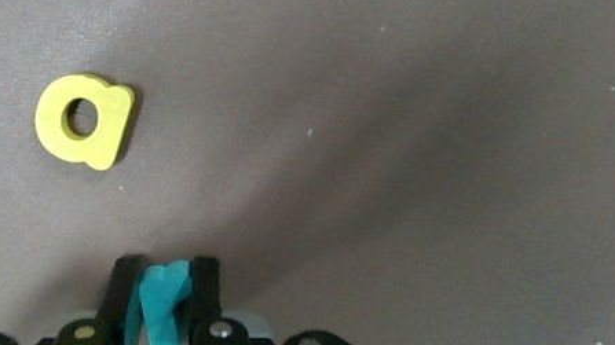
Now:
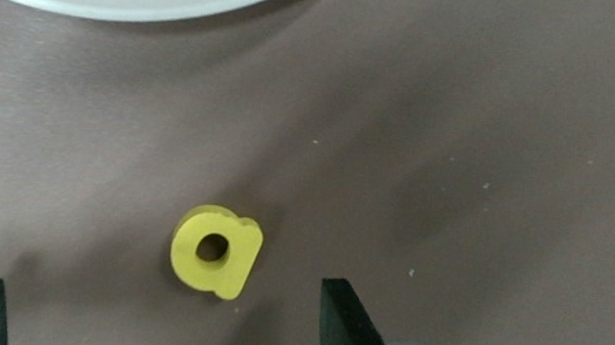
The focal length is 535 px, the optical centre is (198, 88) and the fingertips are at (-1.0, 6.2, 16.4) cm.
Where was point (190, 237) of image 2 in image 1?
[54, 104]
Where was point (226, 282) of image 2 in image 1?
[97, 151]
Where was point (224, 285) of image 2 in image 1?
[96, 154]
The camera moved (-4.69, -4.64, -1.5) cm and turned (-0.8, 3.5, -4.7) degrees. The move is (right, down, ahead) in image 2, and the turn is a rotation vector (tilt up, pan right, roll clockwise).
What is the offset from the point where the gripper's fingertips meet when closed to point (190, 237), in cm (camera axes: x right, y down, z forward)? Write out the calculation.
Match in image 1: (54, 104)
Lens distortion: small
With the camera's turn undone = (54, 104) rotated by (0.8, -3.5, 4.7) degrees = (18, 83)
Shift in x = 18 − 190 = -172 px
Pixels from centre = 18 − 198 = -180 px
Depth = (focal length × move right − pixels from centre × move ahead) / shift = (535 × (-4.69) − (-180) × (-1.5)) / (-172) = (-2509.15 − 270) / (-172) = -2779.15 / (-172) = 16.2 cm
Right of the camera = (x − centre x) × depth / focal length = (190 − 198) × 16.2 / 535 = -0.2 cm
Down from the camera = (y − centre y) × depth / focal length = (237 − 88) × 16.2 / 535 = 4.5 cm
Offset = (right, down, depth) − fingertips = (-0.2, 4.5, 16.2) − (-1.0, 6.2, 16.4) = (0.8, -1.7, -0.2) cm
Between the fingers? maybe
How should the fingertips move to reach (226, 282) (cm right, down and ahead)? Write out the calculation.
Match in image 1: (97, 151)
Lens distortion: small
With the camera's turn undone = (97, 151) rotated by (0.8, -3.5, 4.7) degrees = (58, 134)
Shift in x = 58 − 226 = -168 px
Pixels from centre = 58 − 198 = -140 px
Depth = (focal length × move right − pixels from centre × move ahead) / shift = (535 × (-4.69) − (-140) × (-1.5)) / (-168) = (-2509.15 − 210) / (-168) = -2719.15 / (-168) = 16.2 cm
Right of the camera = (x − centre x) × depth / focal length = (226 − 198) × 16.2 / 535 = 0.8 cm
Down from the camera = (y − centre y) × depth / focal length = (282 − 88) × 16.2 / 535 = 5.9 cm
Offset = (right, down, depth) − fingertips = (0.8, 5.9, 16.2) − (-1.0, 6.2, 16.4) = (1.8, -0.3, -0.2) cm
Between the fingers? yes
